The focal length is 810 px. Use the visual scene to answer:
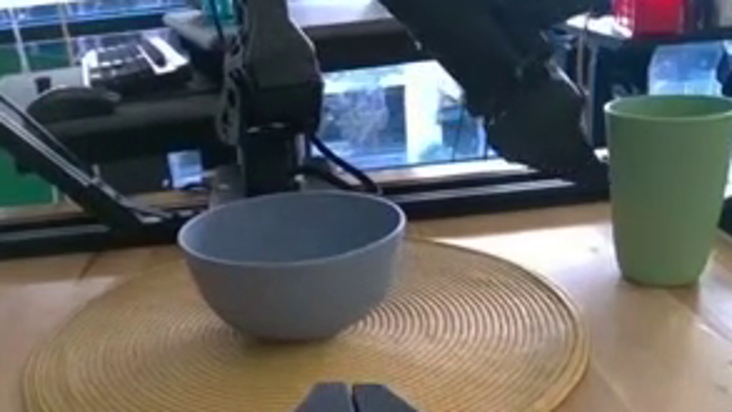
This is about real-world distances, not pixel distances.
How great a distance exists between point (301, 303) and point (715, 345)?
25.1 cm

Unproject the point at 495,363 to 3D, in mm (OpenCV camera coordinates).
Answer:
(76, 94, 485)

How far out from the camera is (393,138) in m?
3.414

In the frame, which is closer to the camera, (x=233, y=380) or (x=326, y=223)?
(x=233, y=380)

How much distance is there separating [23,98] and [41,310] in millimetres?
596

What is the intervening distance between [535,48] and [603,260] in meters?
0.203

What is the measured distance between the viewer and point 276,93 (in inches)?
27.53

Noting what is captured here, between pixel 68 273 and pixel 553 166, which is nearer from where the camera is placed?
pixel 553 166

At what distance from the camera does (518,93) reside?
49.3 cm

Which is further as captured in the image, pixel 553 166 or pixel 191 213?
pixel 191 213

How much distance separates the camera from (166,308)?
0.585 meters

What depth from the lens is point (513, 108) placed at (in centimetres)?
49.0

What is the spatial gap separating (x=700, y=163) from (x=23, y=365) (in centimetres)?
46.4

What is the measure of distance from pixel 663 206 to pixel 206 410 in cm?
33.5

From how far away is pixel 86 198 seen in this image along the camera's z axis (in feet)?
2.359

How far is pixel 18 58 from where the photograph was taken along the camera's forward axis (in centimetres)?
330.8

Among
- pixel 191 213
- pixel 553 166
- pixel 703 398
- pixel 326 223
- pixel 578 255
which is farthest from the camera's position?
pixel 191 213

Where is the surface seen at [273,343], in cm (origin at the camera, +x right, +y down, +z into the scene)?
(-6.1, 9.0, 52.1)

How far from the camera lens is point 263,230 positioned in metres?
0.582

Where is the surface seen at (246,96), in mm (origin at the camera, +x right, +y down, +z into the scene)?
(-104, -93, 697)

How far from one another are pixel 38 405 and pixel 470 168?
0.506 meters

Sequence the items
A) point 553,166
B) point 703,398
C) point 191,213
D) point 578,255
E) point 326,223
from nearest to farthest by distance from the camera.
point 703,398, point 553,166, point 326,223, point 578,255, point 191,213

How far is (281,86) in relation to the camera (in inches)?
27.41
